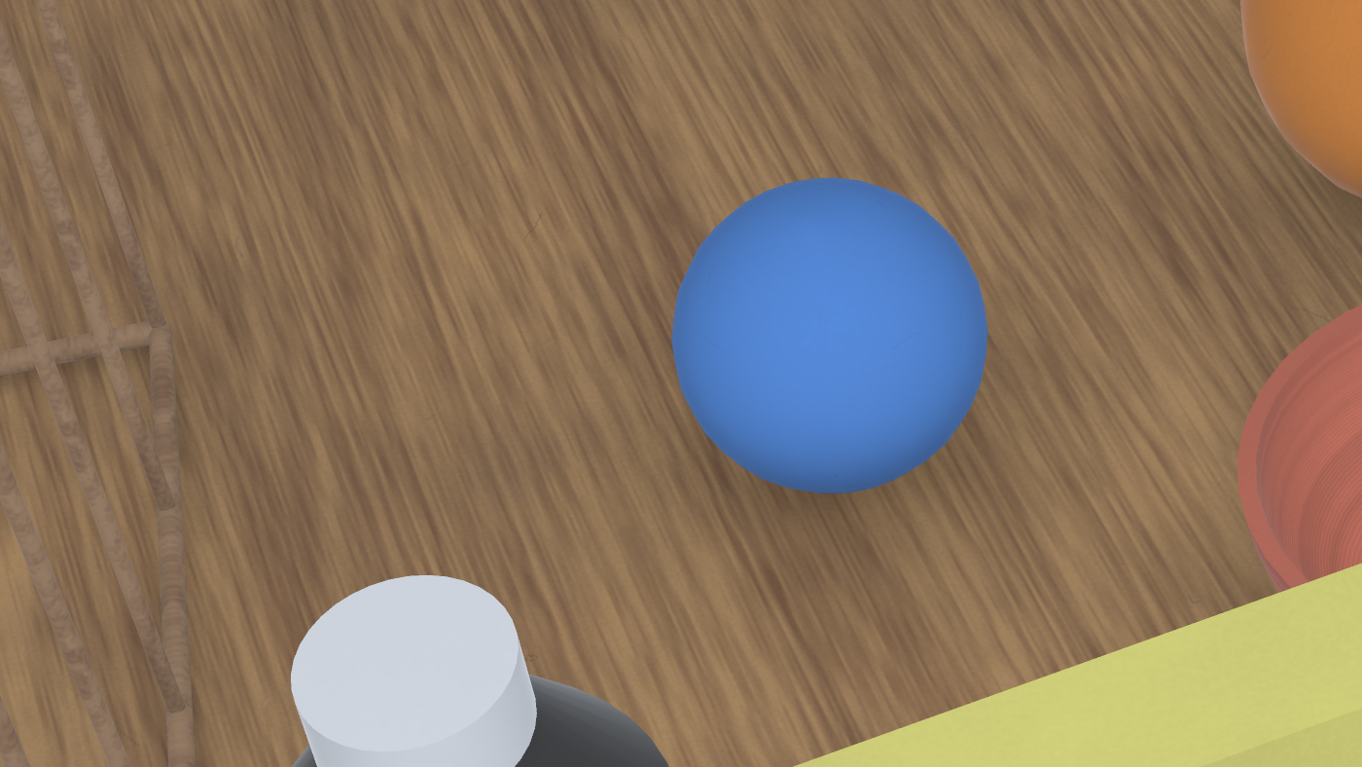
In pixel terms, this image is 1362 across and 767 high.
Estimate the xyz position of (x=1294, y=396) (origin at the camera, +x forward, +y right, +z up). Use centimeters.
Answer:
(63.3, 10.2, -0.2)

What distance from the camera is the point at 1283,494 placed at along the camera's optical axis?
0.630 metres

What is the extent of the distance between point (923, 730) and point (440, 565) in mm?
250

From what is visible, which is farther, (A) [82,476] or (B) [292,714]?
(B) [292,714]

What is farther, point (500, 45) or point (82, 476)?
point (500, 45)

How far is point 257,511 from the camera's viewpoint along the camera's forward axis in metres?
0.696

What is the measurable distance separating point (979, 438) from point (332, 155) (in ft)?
0.521

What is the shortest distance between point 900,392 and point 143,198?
7.60 inches

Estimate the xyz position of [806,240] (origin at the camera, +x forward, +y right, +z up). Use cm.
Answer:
(64.3, 2.1, 2.4)

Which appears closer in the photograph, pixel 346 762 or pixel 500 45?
pixel 346 762

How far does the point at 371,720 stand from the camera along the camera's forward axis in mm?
487

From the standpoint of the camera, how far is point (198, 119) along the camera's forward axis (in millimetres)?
779

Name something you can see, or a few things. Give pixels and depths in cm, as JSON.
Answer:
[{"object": "ball", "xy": [830, 336], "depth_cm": 63.8}]

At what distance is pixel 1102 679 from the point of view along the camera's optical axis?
441mm

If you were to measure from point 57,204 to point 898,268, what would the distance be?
0.464ft

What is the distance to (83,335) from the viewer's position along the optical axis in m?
0.730

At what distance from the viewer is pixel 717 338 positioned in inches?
25.44

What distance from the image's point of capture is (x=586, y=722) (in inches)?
20.24
